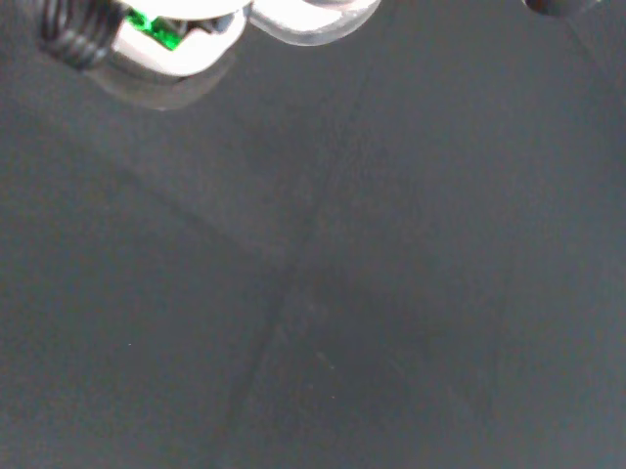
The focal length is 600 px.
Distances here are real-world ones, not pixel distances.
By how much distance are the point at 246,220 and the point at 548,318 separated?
33.7cm

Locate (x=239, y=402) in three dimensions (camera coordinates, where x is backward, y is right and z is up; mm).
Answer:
(-345, -44, -96)

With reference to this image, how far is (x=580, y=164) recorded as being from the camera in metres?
0.629

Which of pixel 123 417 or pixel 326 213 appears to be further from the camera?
pixel 326 213

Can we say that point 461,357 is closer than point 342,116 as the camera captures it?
No

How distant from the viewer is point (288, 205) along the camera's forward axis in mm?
382

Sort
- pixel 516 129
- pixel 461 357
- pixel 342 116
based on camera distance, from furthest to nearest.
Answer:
1. pixel 516 129
2. pixel 461 357
3. pixel 342 116

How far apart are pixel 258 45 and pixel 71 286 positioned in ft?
0.619

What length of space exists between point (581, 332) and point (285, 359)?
36.2 centimetres

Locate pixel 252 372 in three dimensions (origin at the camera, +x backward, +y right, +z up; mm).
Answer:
(-353, -37, -81)

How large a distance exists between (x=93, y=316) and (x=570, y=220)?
1.574 ft

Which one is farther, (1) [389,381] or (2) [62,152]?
(1) [389,381]

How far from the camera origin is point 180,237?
33.2 centimetres

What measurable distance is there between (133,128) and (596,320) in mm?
505

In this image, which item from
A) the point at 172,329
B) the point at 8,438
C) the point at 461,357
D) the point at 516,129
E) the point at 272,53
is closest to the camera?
the point at 8,438

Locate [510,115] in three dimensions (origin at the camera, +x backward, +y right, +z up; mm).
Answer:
(-554, 179, 111)

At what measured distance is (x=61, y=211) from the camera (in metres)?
0.294

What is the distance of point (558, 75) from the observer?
0.617m

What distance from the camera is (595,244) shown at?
2.071 ft

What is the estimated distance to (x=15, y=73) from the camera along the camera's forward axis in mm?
286

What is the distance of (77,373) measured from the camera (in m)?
0.291

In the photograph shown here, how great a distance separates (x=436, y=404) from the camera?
451mm

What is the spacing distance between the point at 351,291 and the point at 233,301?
94 millimetres
